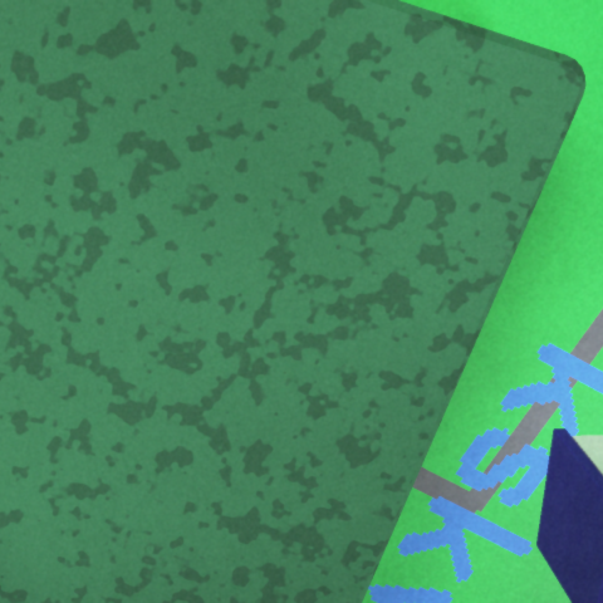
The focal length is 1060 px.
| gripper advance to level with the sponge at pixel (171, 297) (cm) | 2.1 |
